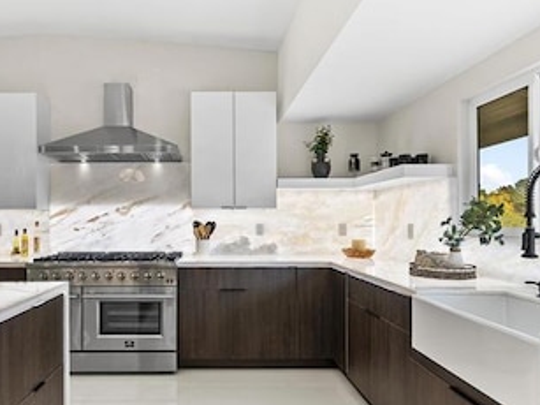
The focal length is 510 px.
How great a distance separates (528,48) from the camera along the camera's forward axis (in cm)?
276

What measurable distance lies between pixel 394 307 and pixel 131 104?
117 inches

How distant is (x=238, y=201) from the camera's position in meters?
4.47

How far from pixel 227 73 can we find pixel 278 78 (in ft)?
1.54

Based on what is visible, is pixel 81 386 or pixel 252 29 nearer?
pixel 81 386

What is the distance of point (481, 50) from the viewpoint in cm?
301

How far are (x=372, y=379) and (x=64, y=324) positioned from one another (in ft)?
5.94

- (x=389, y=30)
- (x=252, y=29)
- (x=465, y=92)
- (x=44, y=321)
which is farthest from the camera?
(x=252, y=29)

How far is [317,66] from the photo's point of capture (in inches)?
127

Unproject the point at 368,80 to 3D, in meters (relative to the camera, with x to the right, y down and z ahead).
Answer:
(0.63, -0.80, 3.54)

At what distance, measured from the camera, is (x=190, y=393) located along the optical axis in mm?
3404

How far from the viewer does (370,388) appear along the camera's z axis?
3.13 metres

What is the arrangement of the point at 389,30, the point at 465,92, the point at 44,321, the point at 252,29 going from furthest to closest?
the point at 252,29 > the point at 465,92 > the point at 389,30 > the point at 44,321

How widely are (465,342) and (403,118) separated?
112 inches

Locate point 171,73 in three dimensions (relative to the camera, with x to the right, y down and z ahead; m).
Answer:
(-0.92, -1.18, 4.73)

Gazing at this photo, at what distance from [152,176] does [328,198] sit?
1623 millimetres

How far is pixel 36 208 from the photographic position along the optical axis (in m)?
4.15

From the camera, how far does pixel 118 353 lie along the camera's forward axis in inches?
150

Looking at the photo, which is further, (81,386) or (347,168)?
(347,168)

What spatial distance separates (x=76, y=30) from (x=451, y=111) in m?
3.19

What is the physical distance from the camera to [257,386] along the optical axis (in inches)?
141

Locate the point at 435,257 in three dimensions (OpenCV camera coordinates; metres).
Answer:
(0.90, 0.32, 2.95)

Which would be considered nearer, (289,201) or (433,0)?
(433,0)
